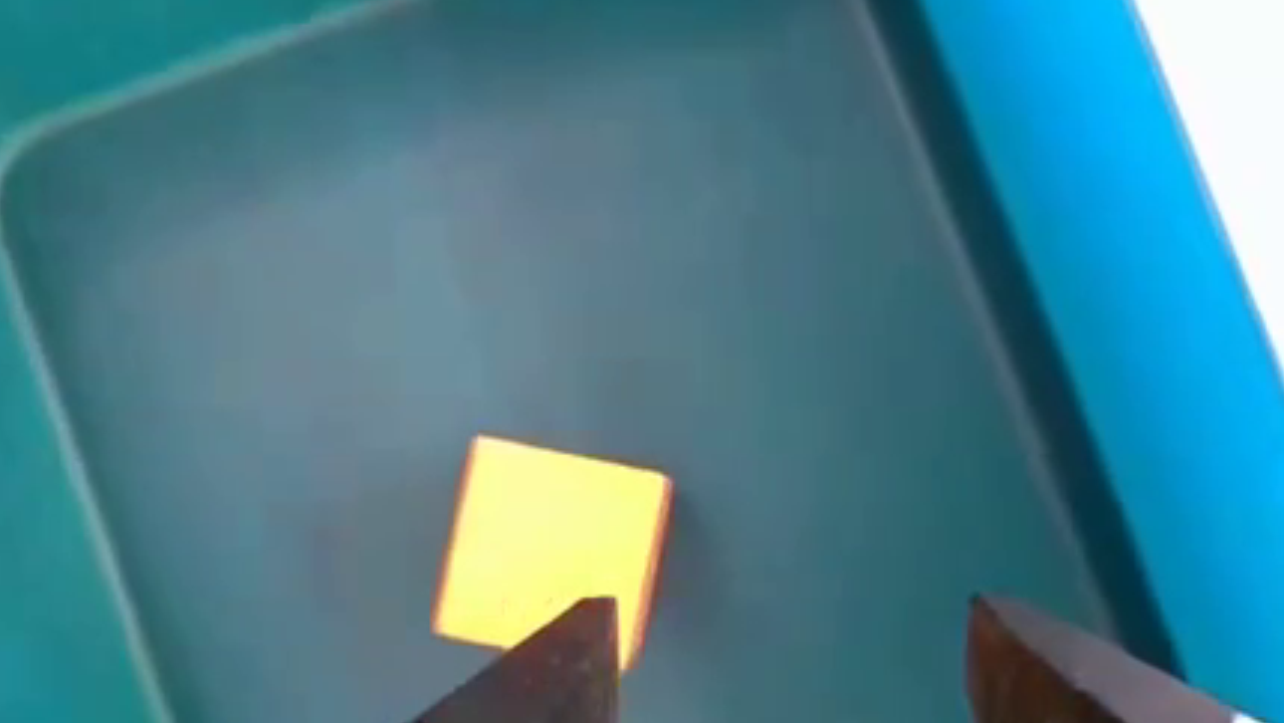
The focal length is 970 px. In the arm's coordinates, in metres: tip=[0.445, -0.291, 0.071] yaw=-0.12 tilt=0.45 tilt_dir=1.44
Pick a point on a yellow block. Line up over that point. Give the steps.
Yellow block: pixel (556, 539)
Going straight down, the gripper lands at: (769, 605)
Gap right in the image ≈ -0.034 m
Gap up in the image ≈ 0.011 m
Image right, in the arm's axes = (cos(yaw), sin(yaw)) = (cos(-0.12), sin(-0.12)) = (0.993, -0.120)
Image up, in the arm's axes = (-sin(yaw), cos(yaw)) = (0.120, 0.993)
Move = gap right * image right + gap up * image up = -0.034 * (0.993, -0.120) + 0.011 * (0.120, 0.993) = (-0.032, 0.015) m
New position = tip + move = (0.445, -0.291) + (-0.032, 0.015) = (0.413, -0.276) m
Length of the move = sqrt((-0.032)^2 + 0.015^2) = 0.035 m
Lined up already (within 0.02 m)? 0.035 >= 0.02, so no
